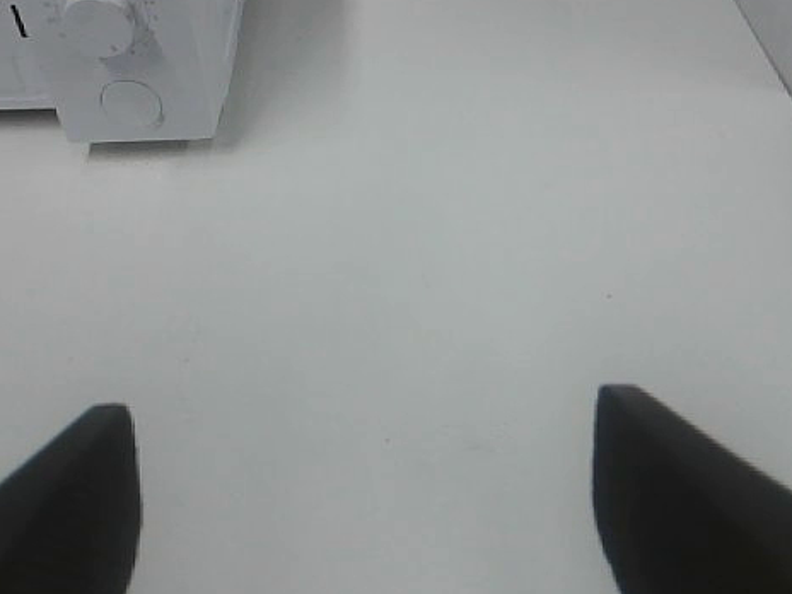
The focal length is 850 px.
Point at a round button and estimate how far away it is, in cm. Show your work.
Pixel: (133, 103)
Endpoints: (101, 105), (161, 105)
Size in pixels = 161 - 101 = 60 px
True size ≈ 3.4 cm
Distance from the camera = focal length × true size / size in pixels = 850 × 3.4 / 60 = 48.2 cm
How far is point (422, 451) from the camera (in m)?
0.371
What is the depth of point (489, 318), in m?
0.422
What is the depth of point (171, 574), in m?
0.335
